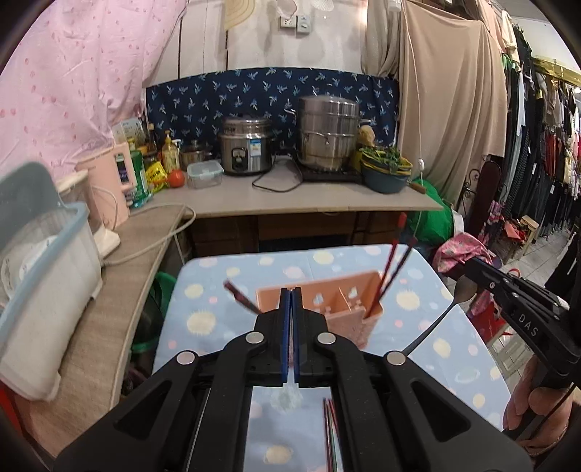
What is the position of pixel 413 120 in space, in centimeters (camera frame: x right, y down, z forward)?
(69.0, -64.9, 100.5)

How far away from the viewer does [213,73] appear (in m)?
0.88

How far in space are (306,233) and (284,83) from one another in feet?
2.59

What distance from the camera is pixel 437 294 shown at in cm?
45.8

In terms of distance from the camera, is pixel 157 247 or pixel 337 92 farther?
pixel 337 92

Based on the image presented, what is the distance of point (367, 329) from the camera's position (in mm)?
321

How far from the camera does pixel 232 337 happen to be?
0.38m

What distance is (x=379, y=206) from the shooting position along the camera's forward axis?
794 mm

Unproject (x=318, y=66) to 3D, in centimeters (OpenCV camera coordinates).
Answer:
(15.9, -98.3, 102.5)

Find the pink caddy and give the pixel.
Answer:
(345, 305)

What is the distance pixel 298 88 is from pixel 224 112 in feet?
1.35

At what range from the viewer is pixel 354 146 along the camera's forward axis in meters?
0.91

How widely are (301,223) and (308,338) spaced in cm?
81.2

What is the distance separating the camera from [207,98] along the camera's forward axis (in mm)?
957

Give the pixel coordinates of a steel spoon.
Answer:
(441,316)

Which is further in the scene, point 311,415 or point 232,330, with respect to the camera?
point 232,330

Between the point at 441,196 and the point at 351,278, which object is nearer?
the point at 351,278

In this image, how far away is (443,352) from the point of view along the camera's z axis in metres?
0.33

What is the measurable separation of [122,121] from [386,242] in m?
1.48

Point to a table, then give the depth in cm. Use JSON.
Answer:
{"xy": [192, 334], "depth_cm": 37.5}
